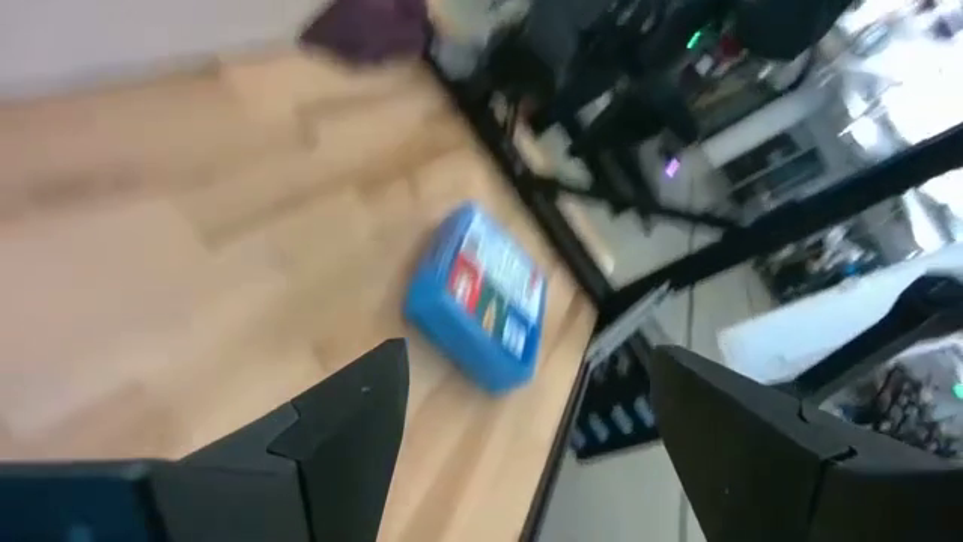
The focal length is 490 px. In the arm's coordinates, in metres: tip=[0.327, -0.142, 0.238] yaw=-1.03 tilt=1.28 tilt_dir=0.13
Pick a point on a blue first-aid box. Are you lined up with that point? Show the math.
Blue first-aid box: at (476, 291)
Going straight down, the gripper lands at: (71, 535)
Offset right in the picture ≈ 0.195 m
Offset up in the picture ≈ 0.237 m
Picture right, in the arm's axes = (cos(yaw), sin(yaw)) = (cos(-1.03), sin(-1.03)) = (0.515, -0.857)
Picture up, in the arm's axes = (-sin(yaw), cos(yaw)) = (0.857, 0.515)
Move = offset right * picture right + offset up * picture up = 0.195 * (0.515, -0.857) + 0.237 * (0.857, 0.515) = (0.304, -0.045) m
New position = tip + move = (0.327, -0.142) + (0.304, -0.045) = (0.631, -0.187) m
Distance to move = sqrt(0.304^2 + (-0.045)^2) = 0.307 m
Lined up (within 0.02 m)? 0.307 >= 0.02, so no
